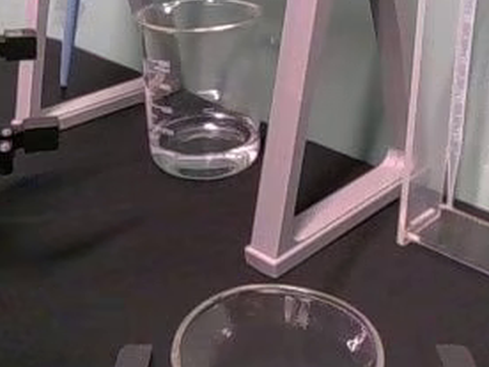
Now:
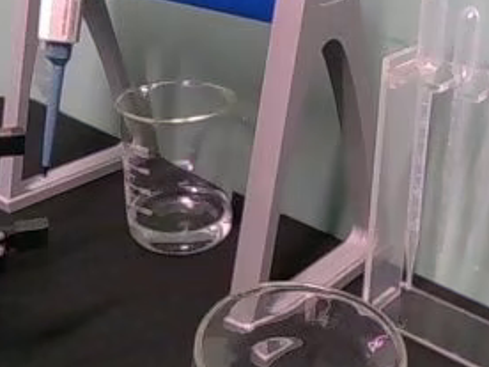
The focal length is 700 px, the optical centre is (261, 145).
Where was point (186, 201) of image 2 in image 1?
[211, 127]
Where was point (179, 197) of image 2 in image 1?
[204, 123]
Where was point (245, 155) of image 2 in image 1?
[273, 80]
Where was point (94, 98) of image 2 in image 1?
[118, 38]
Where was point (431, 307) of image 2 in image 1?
[474, 228]
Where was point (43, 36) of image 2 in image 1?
out of view
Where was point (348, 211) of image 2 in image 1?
[382, 135]
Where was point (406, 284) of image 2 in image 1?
[447, 205]
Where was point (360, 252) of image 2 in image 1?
[396, 175]
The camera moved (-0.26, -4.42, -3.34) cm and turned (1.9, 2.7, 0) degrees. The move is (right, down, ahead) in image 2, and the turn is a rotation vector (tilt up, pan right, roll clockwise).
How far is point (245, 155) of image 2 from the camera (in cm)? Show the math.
In image 1: (273, 80)
Lens distortion: small
With the camera's turn undone = (273, 80) rotated by (-1.9, -2.7, 0) degrees = (240, 103)
Disparity in y = 103 − 155 = -52 px
Pixels from centre = 103 − 145 = -42 px
Depth = (focal length × move down − pixels from centre × move ahead) ÷ disparity = (700 × (-4.42) − (-42) × (-3.34)) ÷ (-52) = (-3094 − 140.28) ÷ (-52) = -3234.28 ÷ (-52) = 62.2 cm
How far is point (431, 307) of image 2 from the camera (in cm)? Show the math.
In image 1: (474, 228)
Lens distortion: small
With the camera's turn undone = (474, 228) rotated by (-1.9, -2.7, 0) degrees = (439, 250)
Disparity in y = 250 − 307 = -57 px
Pixels from centre = 250 − 145 = 105 px
Depth = (focal length × move down − pixels from centre × move ahead) ÷ disparity = (700 × (-4.42) − 105 × (-3.34)) ÷ (-57) = (-3094 − (-350.7)) ÷ (-57) = -2743.3 ÷ (-57) = 48.1 cm
